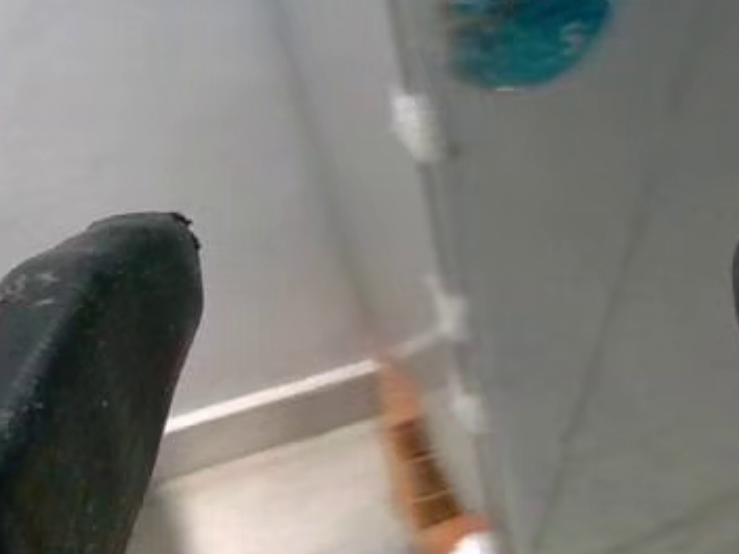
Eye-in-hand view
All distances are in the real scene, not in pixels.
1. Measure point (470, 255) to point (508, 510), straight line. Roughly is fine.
Approximately 21 cm.
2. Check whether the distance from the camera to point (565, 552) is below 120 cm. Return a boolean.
True
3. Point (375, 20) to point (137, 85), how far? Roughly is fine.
Approximately 52 cm.
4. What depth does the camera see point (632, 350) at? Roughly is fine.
Approximately 47 cm.
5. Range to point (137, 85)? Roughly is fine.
Approximately 85 cm.
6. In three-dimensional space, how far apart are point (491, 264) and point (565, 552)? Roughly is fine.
Approximately 26 cm.
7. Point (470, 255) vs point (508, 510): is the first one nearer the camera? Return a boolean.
True
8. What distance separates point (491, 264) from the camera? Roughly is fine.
Approximately 41 cm.
